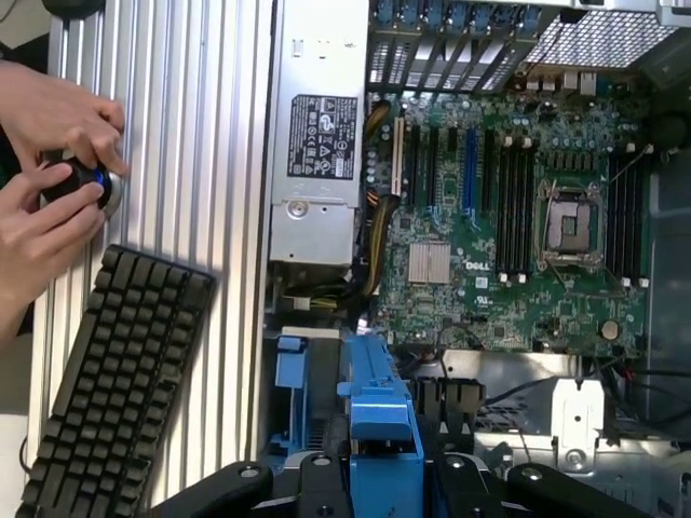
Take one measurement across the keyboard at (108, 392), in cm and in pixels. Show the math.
Real size ≈ 12.2 cm
Edges: (64, 377), (168, 414)
Size in pixels = √((168 - 64)² + (414 - 377)²) = 110 px
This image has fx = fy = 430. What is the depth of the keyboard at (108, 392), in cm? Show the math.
Distance from the camera = focal length × real size / size in pixels = 430 × 12.2 / 110 = 47.7 cm
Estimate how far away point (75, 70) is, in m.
0.503
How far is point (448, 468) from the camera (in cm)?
10.8
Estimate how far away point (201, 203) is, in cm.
49.6
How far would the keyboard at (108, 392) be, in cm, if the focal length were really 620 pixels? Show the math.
Distance from the camera = focal length × real size / size in pixels = 620 × 12.2 / 110 = 68.8 cm
